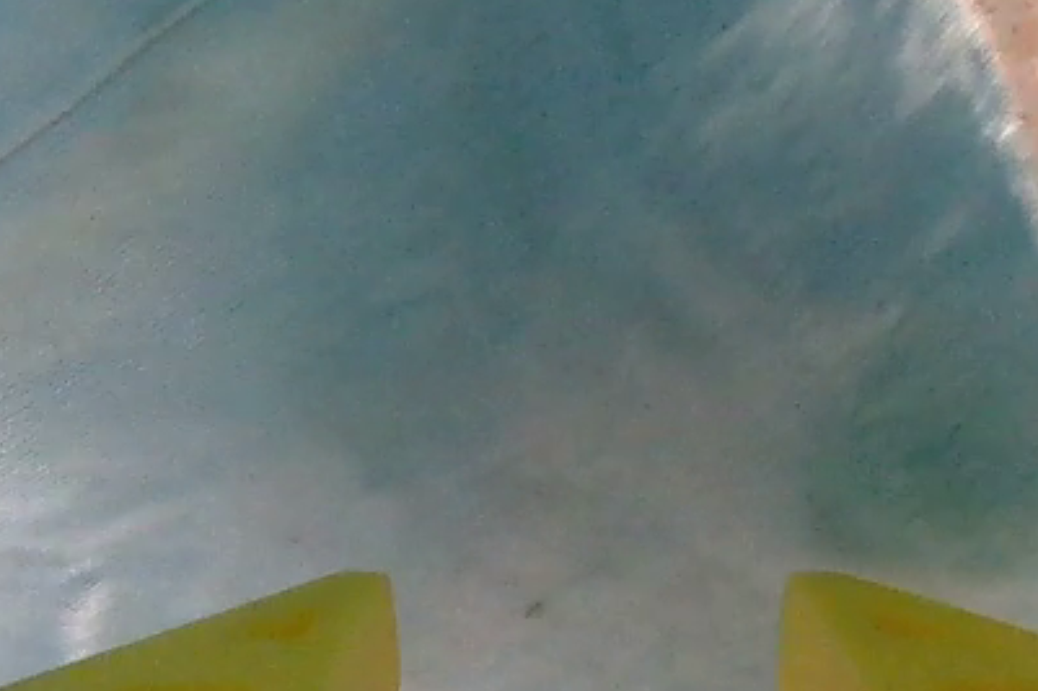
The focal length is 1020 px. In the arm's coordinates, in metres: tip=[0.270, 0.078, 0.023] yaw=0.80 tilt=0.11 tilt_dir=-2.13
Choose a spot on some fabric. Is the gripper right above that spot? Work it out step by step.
Fabric: pixel (368, 94)
Spot straight below the gripper: (600, 507)
Offset right in the picture ≈ -0.020 m
Offset up in the picture ≈ 0.046 m
Picture right, in the arm's axes = (cos(yaw), sin(yaw)) = (cos(0.80), sin(0.80)) = (0.697, 0.717)
Picture up, in the arm's axes = (-sin(yaw), cos(yaw)) = (-0.717, 0.697)
Move = offset right × picture right + offset up × picture up = -0.020 × (0.697, 0.717) + 0.046 × (-0.717, 0.697) = (-0.047, 0.018) m
Target = tip + move = (0.270, 0.078) + (-0.047, 0.018) = (0.223, 0.096) m
Length of the move = √((-0.047)² + 0.018²) = 0.050 m
Lined up (within 0.02 m)? 0.050 ≥ 0.02, so no
